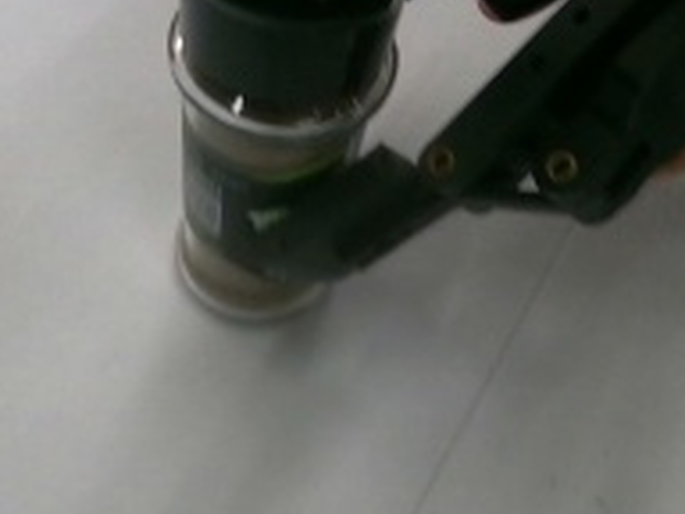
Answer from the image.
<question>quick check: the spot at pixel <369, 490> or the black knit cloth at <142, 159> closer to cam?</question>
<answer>not in this picture</answer>
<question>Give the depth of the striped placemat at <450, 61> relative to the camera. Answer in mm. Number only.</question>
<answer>not in the image</answer>
